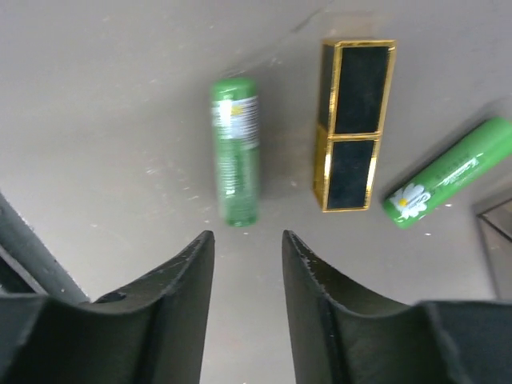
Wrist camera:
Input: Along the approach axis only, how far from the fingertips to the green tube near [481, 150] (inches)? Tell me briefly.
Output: About 1.3 inches.
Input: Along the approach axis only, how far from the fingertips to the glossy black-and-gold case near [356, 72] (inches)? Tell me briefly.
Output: About 1.3 inches.
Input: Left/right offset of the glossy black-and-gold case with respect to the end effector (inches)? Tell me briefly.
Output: Around 1.7 inches to the right.
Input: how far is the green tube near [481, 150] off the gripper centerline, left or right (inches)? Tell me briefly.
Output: Best guess: 4.4 inches to the right.
